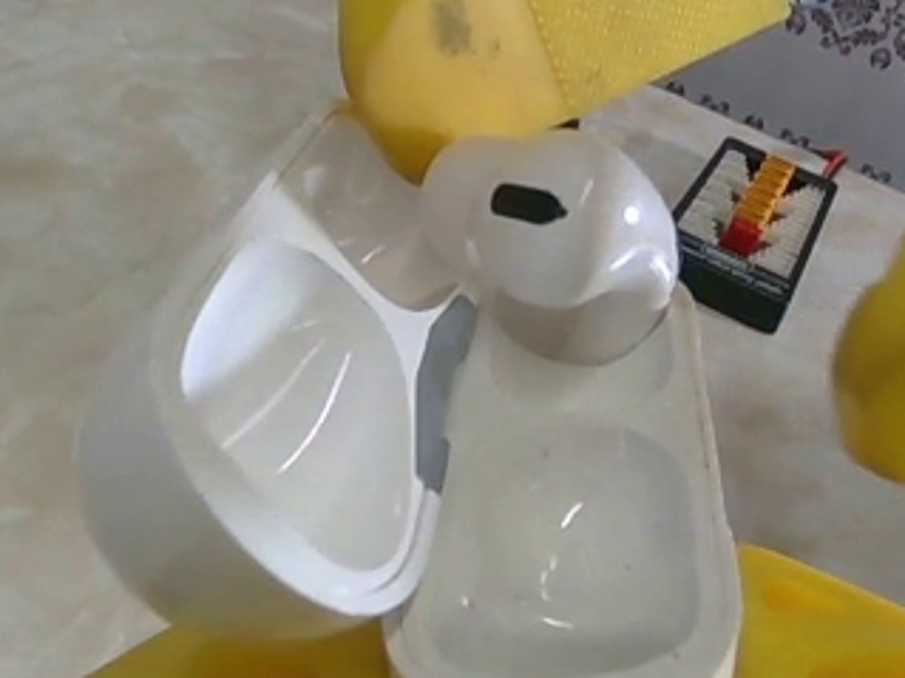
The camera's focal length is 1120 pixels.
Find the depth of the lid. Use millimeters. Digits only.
56
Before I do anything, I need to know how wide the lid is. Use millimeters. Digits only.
22
